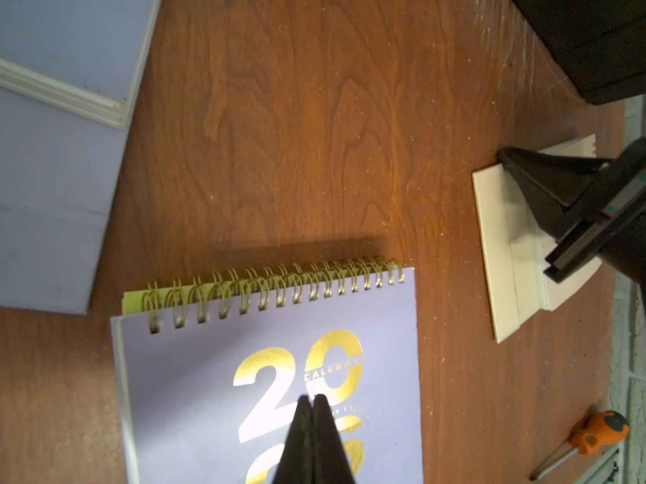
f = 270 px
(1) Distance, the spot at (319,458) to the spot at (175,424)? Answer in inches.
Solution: About 2.9 inches.
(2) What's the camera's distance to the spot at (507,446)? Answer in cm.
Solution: About 28.0 centimetres.
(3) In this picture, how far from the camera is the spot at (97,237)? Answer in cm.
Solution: About 11.1 centimetres.
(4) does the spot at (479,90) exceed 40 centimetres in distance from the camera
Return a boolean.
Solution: False
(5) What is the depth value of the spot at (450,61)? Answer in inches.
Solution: About 8.5 inches.
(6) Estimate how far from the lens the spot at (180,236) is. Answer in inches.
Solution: About 5.0 inches.
